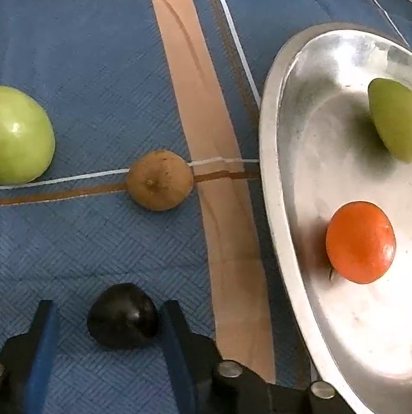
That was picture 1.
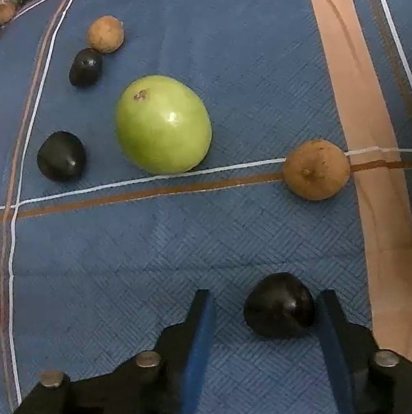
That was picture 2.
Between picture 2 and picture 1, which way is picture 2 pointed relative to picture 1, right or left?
left
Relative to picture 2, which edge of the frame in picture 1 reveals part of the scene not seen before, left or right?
right
